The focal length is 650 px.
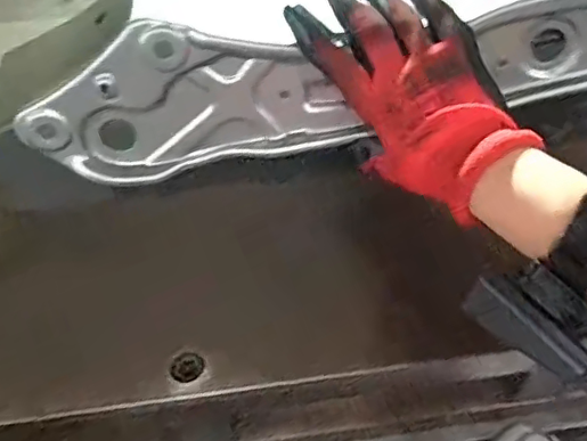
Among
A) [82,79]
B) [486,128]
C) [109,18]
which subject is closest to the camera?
[486,128]

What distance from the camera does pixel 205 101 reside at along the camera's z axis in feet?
1.43

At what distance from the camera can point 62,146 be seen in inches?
17.32

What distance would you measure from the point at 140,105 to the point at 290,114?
101mm

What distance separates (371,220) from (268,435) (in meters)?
0.18

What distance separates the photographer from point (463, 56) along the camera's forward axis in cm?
38.2

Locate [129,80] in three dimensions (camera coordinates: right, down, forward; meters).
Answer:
(-0.106, -0.092, 0.418)

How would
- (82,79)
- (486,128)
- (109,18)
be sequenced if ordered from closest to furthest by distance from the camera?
(486,128) → (82,79) → (109,18)

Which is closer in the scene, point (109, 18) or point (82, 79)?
point (82, 79)

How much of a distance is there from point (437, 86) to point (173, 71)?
0.548ft

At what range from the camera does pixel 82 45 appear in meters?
0.46

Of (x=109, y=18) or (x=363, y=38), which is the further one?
(x=109, y=18)

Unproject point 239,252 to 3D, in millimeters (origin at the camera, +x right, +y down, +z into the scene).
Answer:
(-42, 24, 529)

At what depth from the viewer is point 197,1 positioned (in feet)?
3.78

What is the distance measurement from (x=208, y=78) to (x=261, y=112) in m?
0.04

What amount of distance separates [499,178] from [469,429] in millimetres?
239

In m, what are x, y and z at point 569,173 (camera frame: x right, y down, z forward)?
(0.151, -0.026, 0.350)

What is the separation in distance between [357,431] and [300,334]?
8.3 cm

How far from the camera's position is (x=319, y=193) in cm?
51.5

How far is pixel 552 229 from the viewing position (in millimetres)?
342

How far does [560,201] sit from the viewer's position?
1.122ft

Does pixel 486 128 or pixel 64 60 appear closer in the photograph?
pixel 486 128

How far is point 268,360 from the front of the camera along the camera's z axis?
20.83 inches
